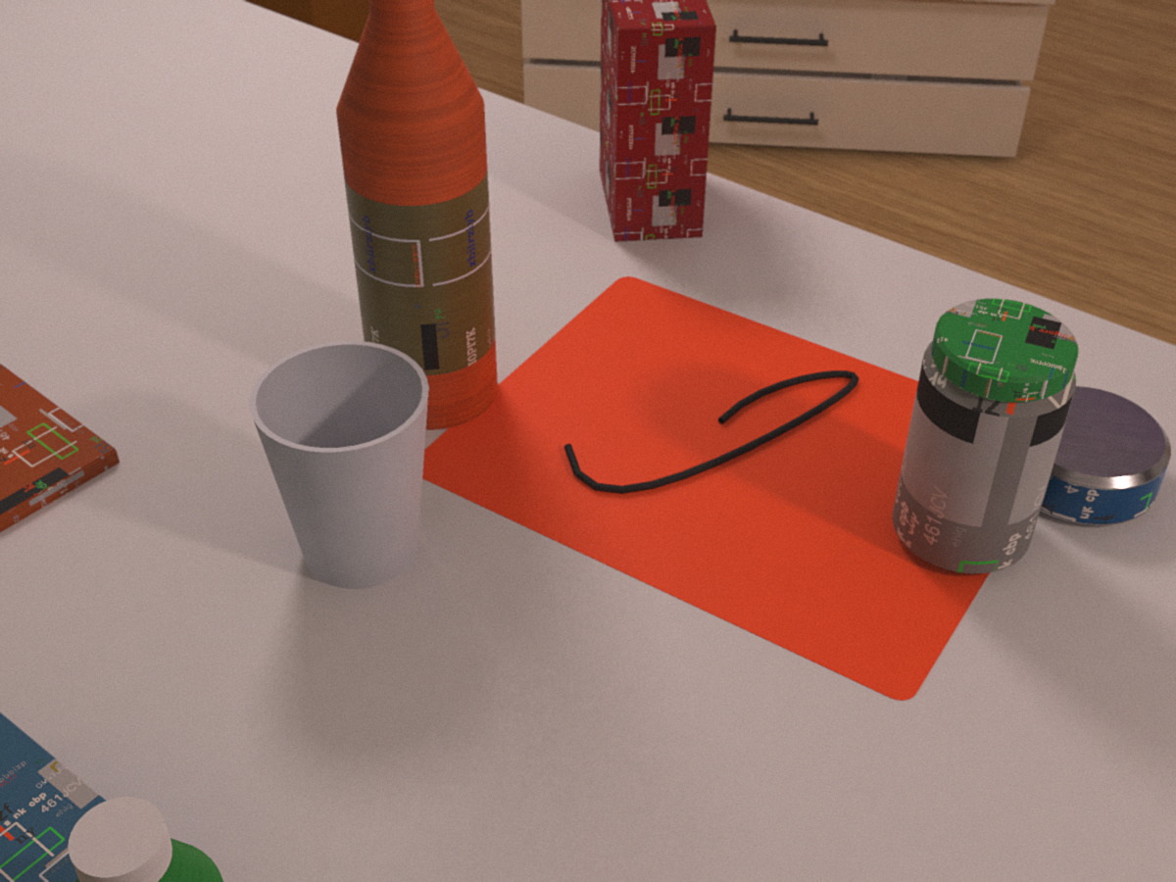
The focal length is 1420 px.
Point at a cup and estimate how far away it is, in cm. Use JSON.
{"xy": [350, 486], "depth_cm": 67.0}
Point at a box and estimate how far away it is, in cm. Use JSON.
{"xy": [656, 116], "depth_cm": 91.7}
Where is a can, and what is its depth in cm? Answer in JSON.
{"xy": [1106, 461], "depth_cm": 75.3}
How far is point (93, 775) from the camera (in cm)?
64.1
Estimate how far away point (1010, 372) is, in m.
0.655
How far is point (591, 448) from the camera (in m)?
0.812
